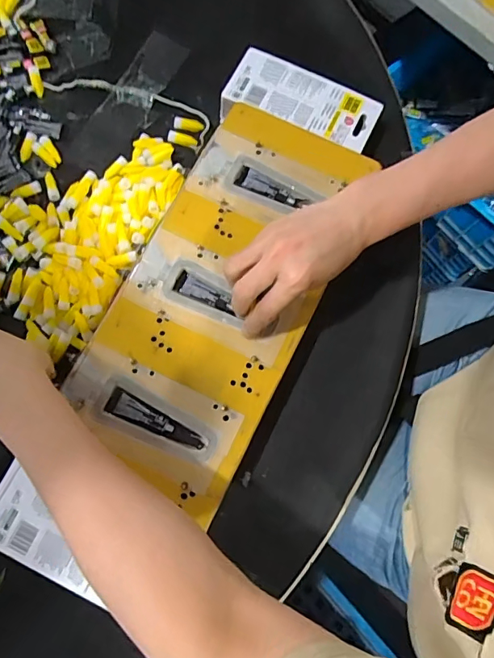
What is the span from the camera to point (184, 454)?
1.278 feet

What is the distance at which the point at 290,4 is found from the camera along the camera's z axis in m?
0.581

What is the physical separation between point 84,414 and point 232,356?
13.7 centimetres

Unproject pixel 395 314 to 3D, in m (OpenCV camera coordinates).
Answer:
(0.156, -0.015, 0.476)

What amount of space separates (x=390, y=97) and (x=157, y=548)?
53.9 centimetres

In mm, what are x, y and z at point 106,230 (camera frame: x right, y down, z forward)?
(-140, -98, 449)

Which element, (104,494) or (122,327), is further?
(122,327)

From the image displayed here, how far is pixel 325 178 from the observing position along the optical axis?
0.449 metres

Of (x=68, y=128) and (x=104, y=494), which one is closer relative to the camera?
(x=104, y=494)

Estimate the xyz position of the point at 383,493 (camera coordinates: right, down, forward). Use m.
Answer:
(0.147, 0.178, 0.487)

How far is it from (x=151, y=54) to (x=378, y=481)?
1.833 feet

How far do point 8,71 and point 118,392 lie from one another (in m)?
0.383

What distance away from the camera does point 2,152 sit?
48.1 centimetres

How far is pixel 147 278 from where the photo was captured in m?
0.423

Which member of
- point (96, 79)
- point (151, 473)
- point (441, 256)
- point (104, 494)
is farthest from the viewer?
point (441, 256)

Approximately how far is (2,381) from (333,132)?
1.281ft

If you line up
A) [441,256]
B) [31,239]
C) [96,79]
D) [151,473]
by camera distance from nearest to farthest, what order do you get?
1. [151,473]
2. [31,239]
3. [96,79]
4. [441,256]

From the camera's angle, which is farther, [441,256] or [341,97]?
[441,256]

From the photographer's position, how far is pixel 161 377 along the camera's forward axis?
1.327 feet

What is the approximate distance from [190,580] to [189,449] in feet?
0.480

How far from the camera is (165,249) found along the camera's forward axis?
428 millimetres

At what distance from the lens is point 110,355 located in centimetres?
40.5

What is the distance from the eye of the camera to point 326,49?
0.588m
